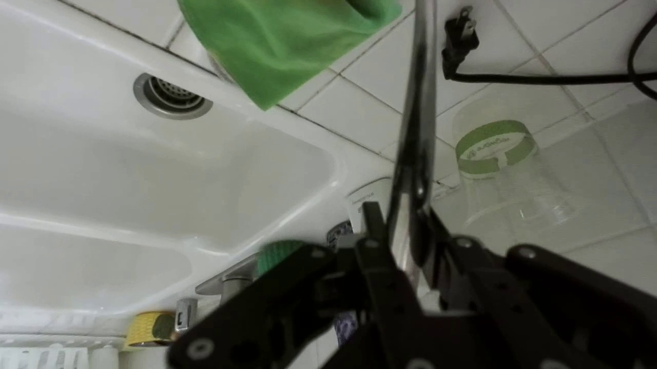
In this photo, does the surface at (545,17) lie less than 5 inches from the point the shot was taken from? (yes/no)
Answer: no
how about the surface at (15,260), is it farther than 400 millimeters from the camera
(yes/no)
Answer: yes
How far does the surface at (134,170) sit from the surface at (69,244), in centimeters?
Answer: about 28.1 centimeters
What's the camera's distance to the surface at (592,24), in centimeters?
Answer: about 27.6 centimeters
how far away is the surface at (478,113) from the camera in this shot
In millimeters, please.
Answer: about 340 millimeters
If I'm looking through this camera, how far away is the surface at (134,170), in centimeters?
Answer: about 61.7 centimeters
